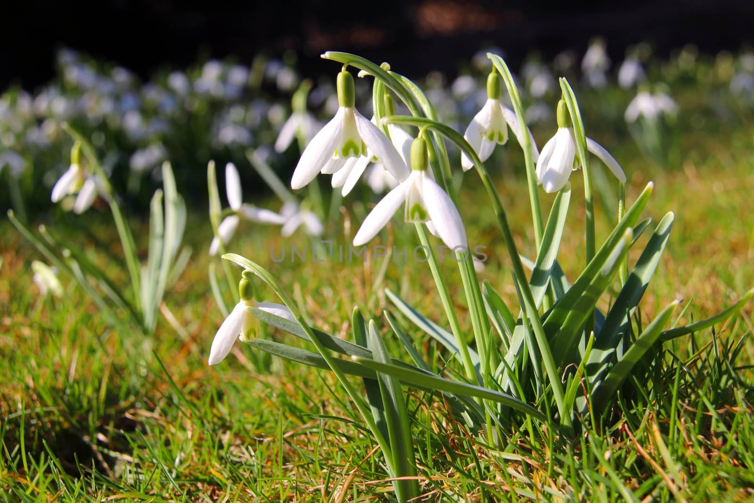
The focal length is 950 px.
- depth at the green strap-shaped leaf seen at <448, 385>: 0.249 metres
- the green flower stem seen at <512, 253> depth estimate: 0.254 metres
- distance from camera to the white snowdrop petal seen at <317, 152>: 0.256 metres
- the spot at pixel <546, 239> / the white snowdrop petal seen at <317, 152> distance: 0.074 metres
